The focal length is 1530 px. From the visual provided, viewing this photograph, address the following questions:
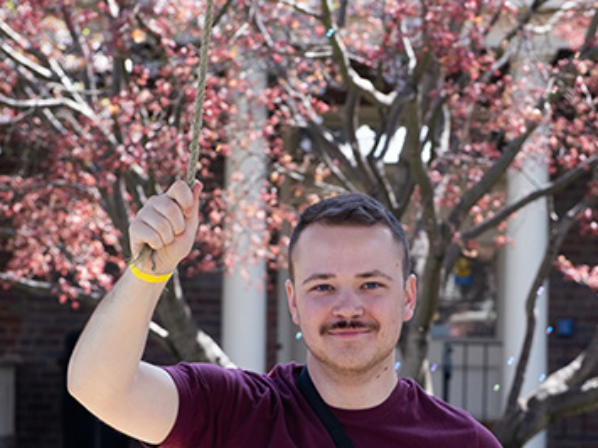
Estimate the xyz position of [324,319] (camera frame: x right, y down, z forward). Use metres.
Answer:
(0.04, 0.15, 2.47)

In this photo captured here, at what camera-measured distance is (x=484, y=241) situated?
46.2 ft

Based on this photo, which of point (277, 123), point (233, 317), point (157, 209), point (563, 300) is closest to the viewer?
point (157, 209)

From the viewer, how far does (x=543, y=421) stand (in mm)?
7021

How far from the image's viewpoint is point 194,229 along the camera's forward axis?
2.44 metres

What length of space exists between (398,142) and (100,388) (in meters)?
7.41

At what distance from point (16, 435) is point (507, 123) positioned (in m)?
8.44

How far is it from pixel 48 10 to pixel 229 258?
163 cm

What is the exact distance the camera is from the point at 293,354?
14184mm

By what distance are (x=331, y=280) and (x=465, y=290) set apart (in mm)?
12000

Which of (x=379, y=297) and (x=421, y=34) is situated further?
(x=421, y=34)

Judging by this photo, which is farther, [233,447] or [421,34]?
[421,34]

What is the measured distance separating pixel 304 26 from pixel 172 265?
221 inches

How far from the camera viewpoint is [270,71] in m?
7.38

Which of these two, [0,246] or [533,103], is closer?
[533,103]

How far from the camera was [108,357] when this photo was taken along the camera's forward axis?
229 cm

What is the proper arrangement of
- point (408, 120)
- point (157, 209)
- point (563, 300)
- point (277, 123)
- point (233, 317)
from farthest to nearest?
point (563, 300), point (233, 317), point (277, 123), point (408, 120), point (157, 209)

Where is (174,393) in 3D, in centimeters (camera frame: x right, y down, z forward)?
(-20, 27, 244)

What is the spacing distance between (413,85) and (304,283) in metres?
4.11

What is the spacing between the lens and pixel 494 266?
14.4 meters

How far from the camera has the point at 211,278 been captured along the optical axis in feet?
46.6

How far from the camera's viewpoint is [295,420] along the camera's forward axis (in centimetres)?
253

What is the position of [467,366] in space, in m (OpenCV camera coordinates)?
(1.55, 1.31, 14.02)
